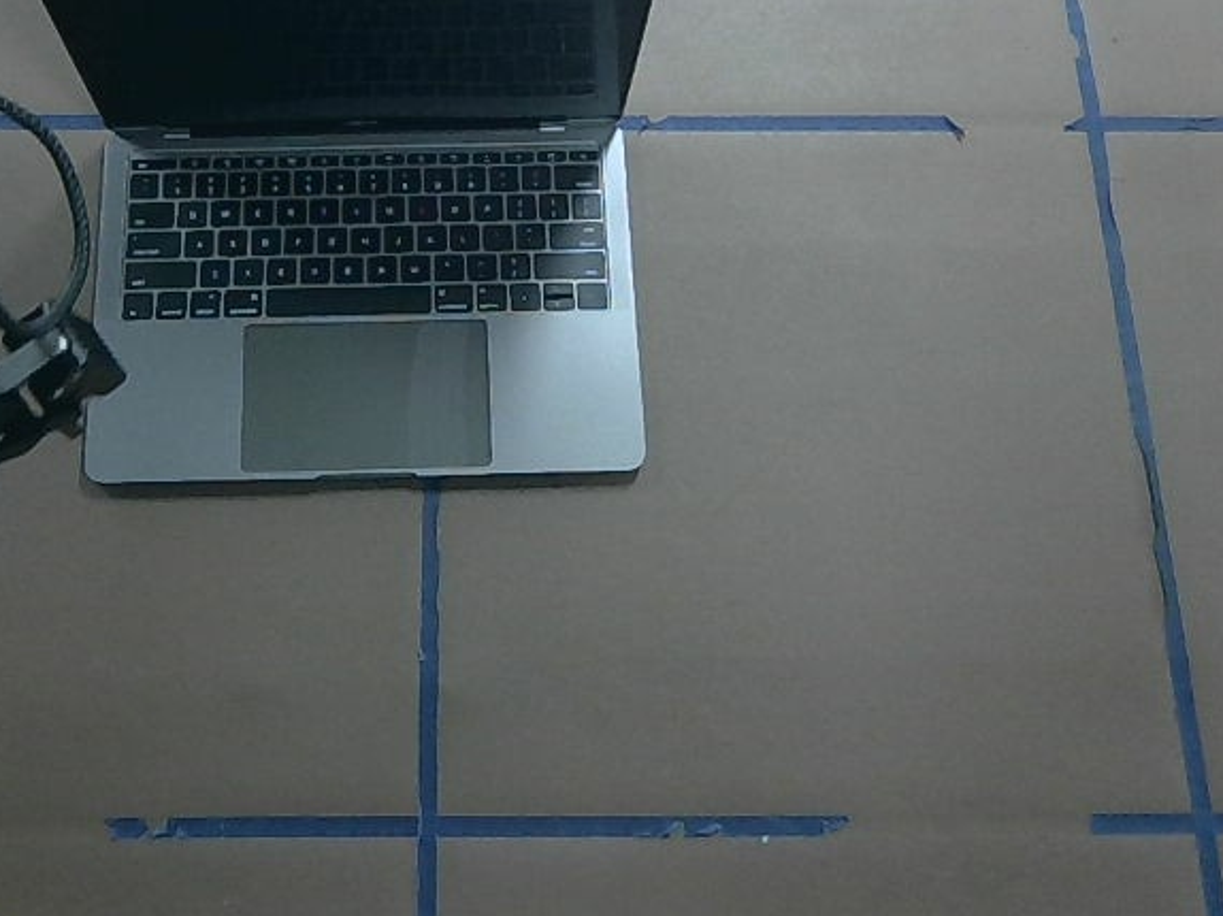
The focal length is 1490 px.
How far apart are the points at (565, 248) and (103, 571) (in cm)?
31.3
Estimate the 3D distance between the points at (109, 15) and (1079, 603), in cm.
65.2
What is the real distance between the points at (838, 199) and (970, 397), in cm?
13.8
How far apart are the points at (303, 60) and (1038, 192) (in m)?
0.446
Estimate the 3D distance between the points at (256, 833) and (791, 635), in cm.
29.6
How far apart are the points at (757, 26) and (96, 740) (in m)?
0.566
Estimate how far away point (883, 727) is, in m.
0.775
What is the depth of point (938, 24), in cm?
92.7
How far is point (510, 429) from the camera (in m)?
0.819
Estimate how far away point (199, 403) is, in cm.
82.6
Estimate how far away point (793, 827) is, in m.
0.760
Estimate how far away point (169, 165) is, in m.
0.880
